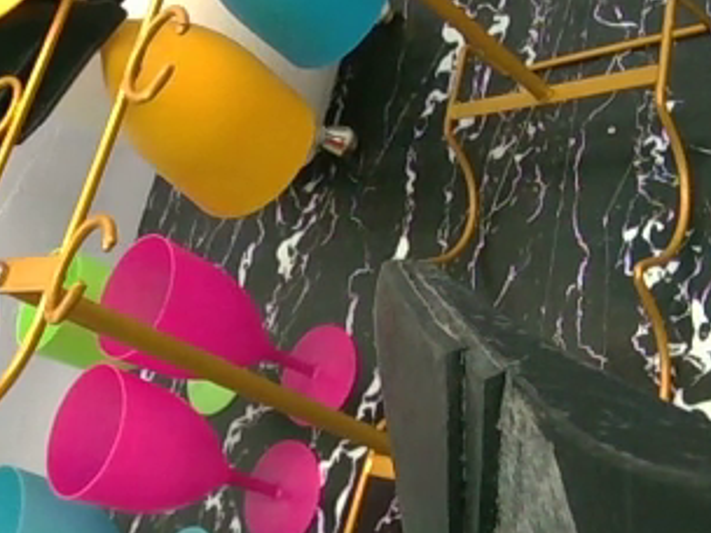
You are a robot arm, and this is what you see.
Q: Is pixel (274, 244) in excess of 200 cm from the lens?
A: No.
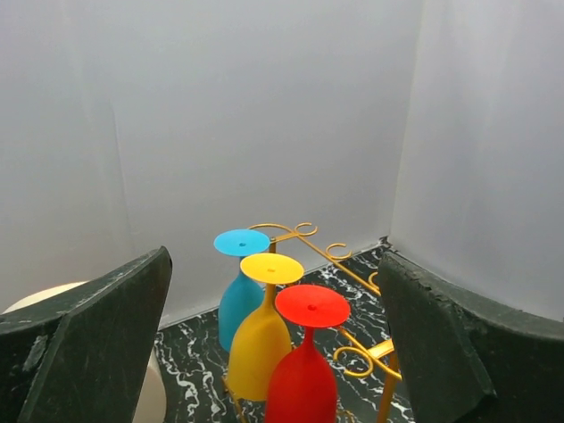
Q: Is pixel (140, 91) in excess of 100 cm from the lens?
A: No.
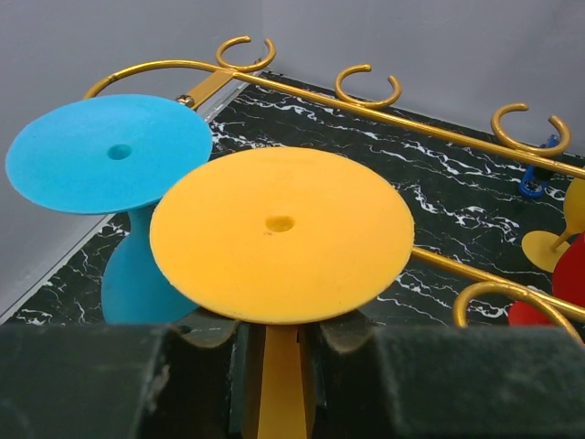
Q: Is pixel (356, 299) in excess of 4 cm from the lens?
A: Yes.
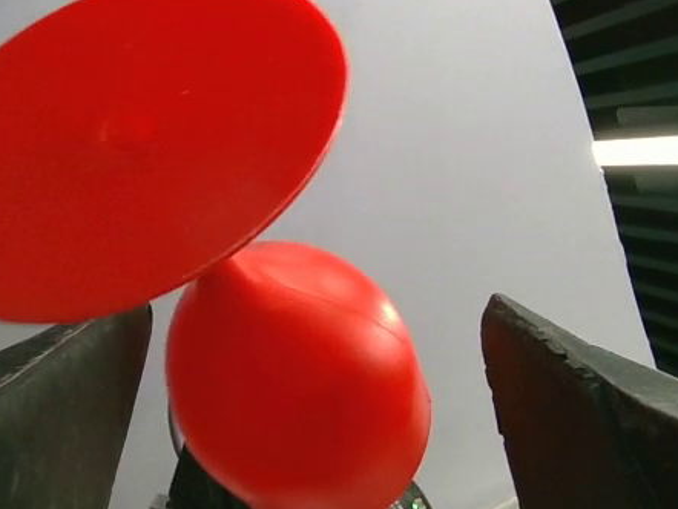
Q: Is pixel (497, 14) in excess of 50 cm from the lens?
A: Yes.
